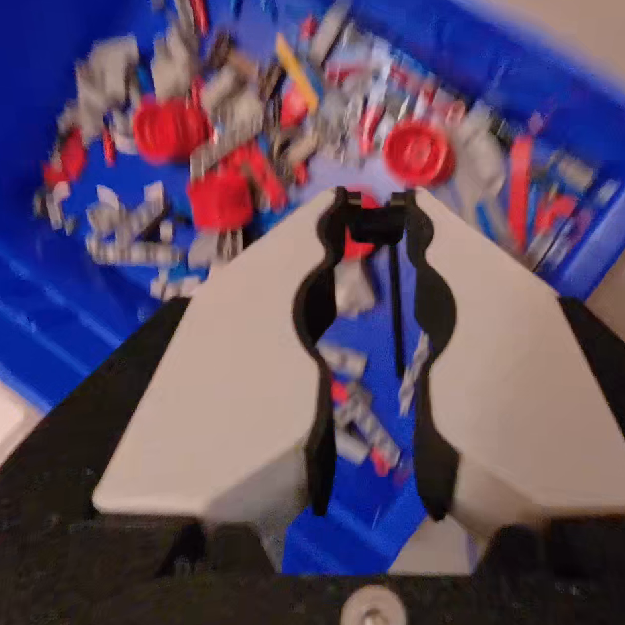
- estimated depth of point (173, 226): 30.9cm
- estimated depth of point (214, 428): 7.7cm
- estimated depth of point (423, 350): 27.6cm
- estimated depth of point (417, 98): 25.0cm
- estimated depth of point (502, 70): 17.7cm
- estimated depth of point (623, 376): 7.7cm
